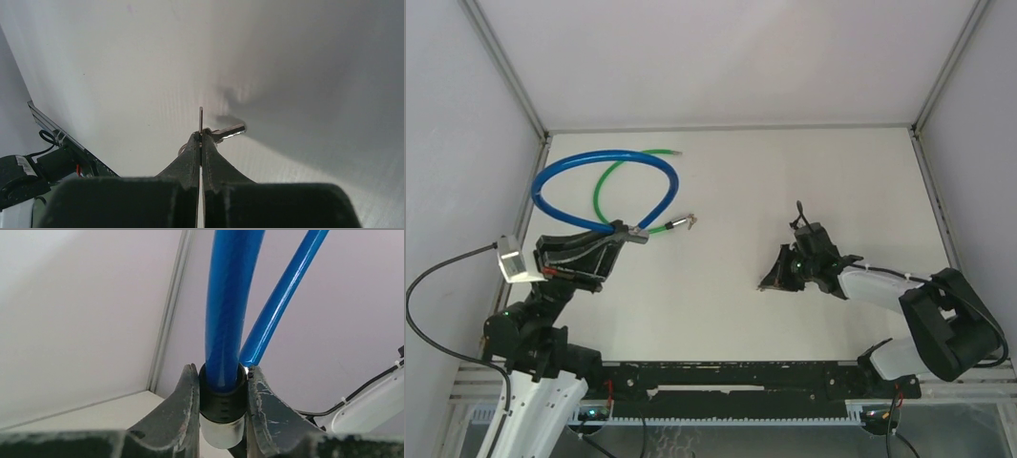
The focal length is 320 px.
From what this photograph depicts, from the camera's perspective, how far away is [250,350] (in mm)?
170

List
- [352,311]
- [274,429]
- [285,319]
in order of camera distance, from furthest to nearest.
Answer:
[285,319], [352,311], [274,429]

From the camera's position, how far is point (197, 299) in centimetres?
107.6

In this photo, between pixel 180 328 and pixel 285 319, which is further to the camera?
pixel 180 328

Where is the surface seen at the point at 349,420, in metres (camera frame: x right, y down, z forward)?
(0.220, 0.114, 0.467)

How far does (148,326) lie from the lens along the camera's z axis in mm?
1078

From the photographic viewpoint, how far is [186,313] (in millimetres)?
1104

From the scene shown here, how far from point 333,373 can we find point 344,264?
29.4cm

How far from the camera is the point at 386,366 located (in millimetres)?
780

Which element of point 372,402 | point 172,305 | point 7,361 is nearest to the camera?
point 372,402

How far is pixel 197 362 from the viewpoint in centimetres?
109.4

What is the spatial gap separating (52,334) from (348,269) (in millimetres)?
761

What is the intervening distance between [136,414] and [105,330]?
261 millimetres

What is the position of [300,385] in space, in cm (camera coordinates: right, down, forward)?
(28.0, 11.7, 90.7)

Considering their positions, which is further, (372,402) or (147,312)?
(147,312)

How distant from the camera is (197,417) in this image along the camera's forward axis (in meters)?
0.09

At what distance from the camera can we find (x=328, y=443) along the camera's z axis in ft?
0.11

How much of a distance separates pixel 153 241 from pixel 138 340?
0.31 meters

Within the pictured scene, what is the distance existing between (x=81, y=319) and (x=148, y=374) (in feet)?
1.22

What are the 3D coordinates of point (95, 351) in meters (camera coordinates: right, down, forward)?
(-0.294, 0.019, 0.930)

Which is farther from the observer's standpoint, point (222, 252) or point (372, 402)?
point (372, 402)

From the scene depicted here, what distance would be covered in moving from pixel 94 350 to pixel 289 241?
62.6cm

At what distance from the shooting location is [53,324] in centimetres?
79.7
